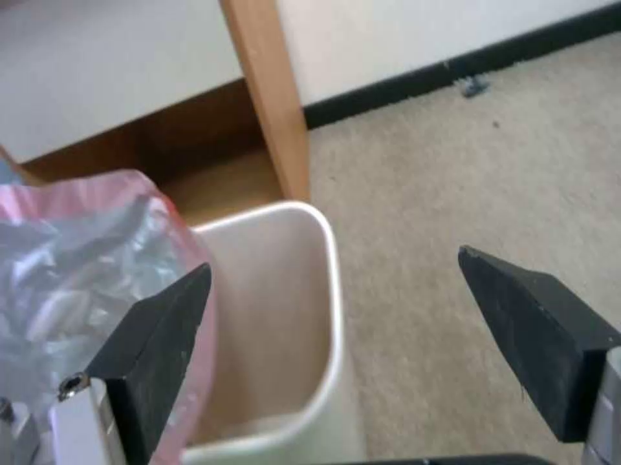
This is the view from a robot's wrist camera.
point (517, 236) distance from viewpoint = 21.1 inches
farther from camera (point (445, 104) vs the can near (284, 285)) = point (445, 104)
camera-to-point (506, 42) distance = 29.9 inches
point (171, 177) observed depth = 29.3 inches
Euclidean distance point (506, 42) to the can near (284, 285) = 30.2 inches
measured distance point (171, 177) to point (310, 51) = 15.9 inches
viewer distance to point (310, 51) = 29.8 inches
